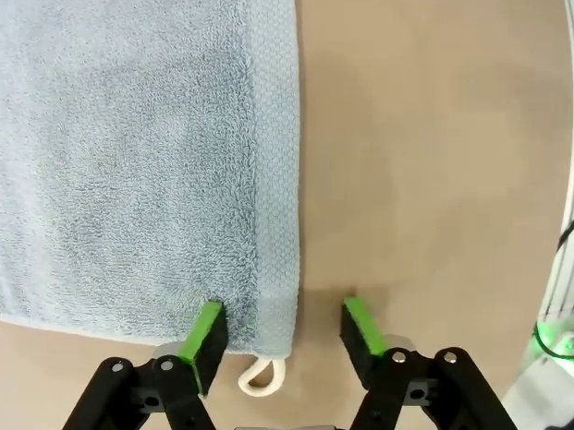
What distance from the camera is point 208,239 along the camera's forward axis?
137 millimetres

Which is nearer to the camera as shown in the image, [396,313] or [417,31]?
[417,31]

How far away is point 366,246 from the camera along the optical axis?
0.454 feet

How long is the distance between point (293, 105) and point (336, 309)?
0.294ft

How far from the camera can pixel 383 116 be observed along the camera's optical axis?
0.408 feet

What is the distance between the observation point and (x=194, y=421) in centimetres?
7.5

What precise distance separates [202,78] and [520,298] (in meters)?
0.190

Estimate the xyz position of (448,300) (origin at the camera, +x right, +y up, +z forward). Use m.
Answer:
(0.079, -0.041, 0.147)

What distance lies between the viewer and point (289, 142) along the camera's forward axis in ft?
0.415

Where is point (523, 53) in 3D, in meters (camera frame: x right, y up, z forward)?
(0.110, 0.076, 0.115)

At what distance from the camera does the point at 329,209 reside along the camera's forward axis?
0.134 meters

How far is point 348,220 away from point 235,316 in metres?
0.066

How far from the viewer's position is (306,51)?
11.7 cm

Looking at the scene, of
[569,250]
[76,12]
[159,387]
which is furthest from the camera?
[569,250]

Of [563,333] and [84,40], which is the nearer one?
[84,40]

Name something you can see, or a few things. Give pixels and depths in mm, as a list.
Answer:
- bare brown table [432, 133]: 126 mm

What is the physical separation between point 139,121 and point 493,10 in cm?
16.2

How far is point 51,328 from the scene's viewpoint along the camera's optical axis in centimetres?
15.0
